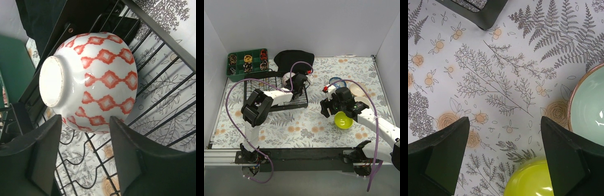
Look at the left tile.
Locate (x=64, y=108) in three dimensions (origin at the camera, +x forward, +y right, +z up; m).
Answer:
(0.141, -0.030, -0.009)

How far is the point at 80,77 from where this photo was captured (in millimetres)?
132

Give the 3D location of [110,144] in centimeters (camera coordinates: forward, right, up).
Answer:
(9.6, 0.7, -2.8)

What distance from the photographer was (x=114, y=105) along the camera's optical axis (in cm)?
13.6

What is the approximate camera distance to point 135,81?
14.5cm

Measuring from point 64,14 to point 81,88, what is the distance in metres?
0.085

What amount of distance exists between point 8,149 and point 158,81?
0.149 meters

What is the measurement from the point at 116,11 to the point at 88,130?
13.2cm

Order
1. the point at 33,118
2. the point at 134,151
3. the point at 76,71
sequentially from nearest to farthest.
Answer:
the point at 134,151 → the point at 76,71 → the point at 33,118

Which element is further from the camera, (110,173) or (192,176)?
(110,173)

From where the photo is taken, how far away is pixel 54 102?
5.46 inches

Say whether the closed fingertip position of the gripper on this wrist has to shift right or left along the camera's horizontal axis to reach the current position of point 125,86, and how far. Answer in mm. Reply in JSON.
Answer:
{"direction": "right", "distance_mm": 35}

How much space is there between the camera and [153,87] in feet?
0.569

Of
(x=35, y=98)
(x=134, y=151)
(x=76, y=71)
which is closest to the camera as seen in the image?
(x=134, y=151)

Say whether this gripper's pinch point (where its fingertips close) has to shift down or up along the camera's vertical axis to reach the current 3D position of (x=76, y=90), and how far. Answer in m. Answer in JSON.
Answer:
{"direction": "up", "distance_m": 0.026}

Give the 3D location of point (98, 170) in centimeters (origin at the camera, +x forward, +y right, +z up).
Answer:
(24.3, 0.0, -11.0)

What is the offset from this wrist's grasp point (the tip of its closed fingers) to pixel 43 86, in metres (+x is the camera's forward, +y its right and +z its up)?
(0.005, -0.041, 0.031)

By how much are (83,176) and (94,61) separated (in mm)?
215

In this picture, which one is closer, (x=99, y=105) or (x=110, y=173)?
(x=110, y=173)

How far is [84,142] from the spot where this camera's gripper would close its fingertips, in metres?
0.123

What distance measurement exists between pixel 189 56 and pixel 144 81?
49 mm

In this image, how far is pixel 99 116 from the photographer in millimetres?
138

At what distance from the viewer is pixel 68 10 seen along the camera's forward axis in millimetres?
160

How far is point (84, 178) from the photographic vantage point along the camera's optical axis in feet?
0.877

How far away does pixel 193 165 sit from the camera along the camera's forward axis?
33 mm

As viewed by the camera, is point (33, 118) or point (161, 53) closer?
point (161, 53)

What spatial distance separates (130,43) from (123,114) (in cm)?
8.9
